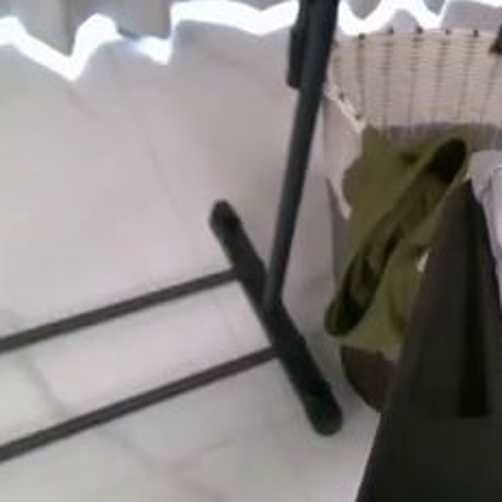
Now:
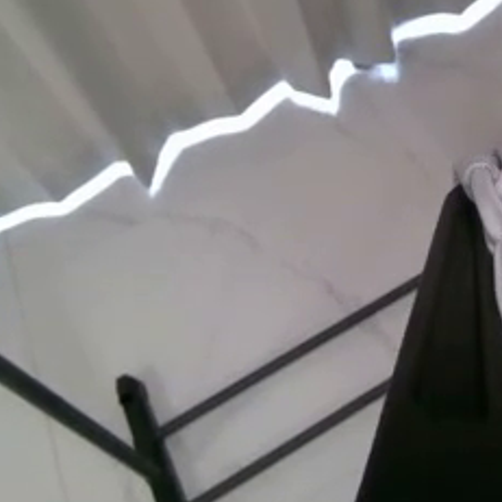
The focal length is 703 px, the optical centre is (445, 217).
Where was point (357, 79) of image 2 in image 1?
[115, 46]
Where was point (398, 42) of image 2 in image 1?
[178, 19]
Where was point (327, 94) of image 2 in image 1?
[66, 51]
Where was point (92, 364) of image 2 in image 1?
out of view
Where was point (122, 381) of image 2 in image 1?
out of view
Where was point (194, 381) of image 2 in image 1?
out of view
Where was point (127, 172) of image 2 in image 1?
out of view
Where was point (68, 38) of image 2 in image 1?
out of view
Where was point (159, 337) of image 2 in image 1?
out of view
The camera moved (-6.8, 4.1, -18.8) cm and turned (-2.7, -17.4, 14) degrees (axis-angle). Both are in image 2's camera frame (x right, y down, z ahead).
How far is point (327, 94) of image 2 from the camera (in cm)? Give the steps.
Same point in image 1: (66, 51)
Lens distortion: too large to triangulate
Depth ≈ 153.9 cm
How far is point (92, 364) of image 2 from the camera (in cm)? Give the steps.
Same point in image 1: out of view, so can't triangulate
Depth ≈ 121.4 cm
